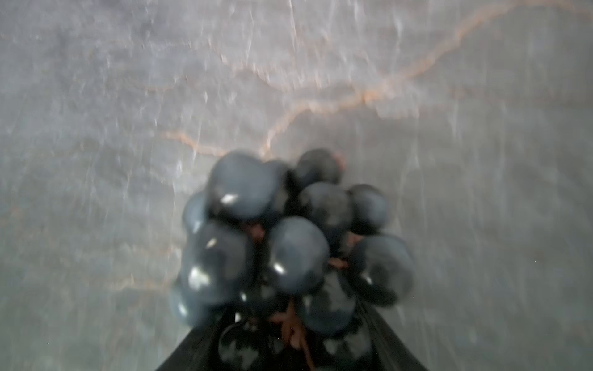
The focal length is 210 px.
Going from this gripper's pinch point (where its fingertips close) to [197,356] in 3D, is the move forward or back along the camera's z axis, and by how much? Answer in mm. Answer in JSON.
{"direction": "back", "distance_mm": 35}

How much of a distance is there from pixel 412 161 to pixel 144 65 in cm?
19.8

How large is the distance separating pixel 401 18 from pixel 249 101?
0.093 metres

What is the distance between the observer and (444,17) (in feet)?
0.340

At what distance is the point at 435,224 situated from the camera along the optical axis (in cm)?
9.2

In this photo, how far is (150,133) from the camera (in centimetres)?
14.9

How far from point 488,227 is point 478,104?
0.169 feet

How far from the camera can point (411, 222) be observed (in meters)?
0.095

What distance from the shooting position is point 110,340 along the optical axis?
132 mm

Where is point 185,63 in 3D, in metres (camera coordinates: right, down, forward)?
(-0.075, -0.081, 0.149)

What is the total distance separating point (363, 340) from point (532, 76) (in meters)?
0.124

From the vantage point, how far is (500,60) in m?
0.094

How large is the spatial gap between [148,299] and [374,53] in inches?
7.44

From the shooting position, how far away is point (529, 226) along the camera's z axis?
83 millimetres

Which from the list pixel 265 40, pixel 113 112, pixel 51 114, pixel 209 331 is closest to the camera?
pixel 209 331

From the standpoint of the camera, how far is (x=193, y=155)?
135 millimetres

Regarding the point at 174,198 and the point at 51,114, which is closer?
the point at 174,198

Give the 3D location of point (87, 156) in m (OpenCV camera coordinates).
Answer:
(-0.160, -0.021, 0.164)

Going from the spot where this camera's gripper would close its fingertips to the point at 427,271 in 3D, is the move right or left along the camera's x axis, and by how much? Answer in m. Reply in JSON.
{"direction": "right", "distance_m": 0.061}

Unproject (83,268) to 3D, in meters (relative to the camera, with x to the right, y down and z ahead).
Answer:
(-0.148, 0.057, 0.148)

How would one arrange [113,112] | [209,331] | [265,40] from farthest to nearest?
[113,112], [265,40], [209,331]

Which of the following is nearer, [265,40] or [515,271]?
[515,271]

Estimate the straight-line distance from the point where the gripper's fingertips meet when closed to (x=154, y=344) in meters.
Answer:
0.093

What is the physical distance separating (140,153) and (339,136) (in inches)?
5.47

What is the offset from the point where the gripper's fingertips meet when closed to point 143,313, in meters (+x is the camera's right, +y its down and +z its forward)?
(-0.090, 0.025, 0.034)

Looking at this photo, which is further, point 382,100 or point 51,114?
point 51,114

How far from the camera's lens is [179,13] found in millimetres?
158
